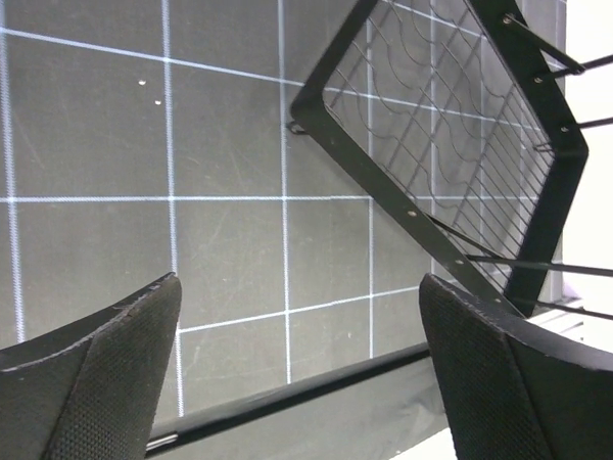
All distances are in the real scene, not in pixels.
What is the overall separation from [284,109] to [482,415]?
32.5cm

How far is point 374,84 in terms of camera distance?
0.44 metres

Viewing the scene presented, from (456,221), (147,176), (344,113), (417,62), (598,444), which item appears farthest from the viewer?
(456,221)

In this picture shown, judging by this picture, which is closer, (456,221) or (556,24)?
(456,221)

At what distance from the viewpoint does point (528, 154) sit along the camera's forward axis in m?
0.61

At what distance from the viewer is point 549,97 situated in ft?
1.75

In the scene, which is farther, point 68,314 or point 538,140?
point 538,140

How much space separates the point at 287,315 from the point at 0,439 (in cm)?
32.6

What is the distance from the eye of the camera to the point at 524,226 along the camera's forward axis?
0.62 metres

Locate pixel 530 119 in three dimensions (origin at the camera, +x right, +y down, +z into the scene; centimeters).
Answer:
(34.4, -17.0, 61.1)

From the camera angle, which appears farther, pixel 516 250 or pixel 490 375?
pixel 516 250

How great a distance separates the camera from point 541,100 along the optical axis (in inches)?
21.40

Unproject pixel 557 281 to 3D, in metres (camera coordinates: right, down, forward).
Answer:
(0.450, 0.093, 0.710)

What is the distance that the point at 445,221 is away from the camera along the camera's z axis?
0.51 meters

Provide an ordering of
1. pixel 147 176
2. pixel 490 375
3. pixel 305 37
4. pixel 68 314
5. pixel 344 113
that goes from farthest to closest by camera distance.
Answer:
pixel 344 113
pixel 305 37
pixel 147 176
pixel 68 314
pixel 490 375

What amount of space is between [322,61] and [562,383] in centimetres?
32.2

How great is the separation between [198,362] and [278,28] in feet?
1.00

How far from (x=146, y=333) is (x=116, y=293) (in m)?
0.21

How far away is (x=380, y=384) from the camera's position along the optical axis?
45.2 centimetres

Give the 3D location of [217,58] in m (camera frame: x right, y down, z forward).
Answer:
(-0.075, -0.143, 0.338)

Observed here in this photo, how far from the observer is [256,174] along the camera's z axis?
361 mm

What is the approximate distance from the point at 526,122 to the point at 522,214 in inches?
5.49

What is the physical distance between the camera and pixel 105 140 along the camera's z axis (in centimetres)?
29.2
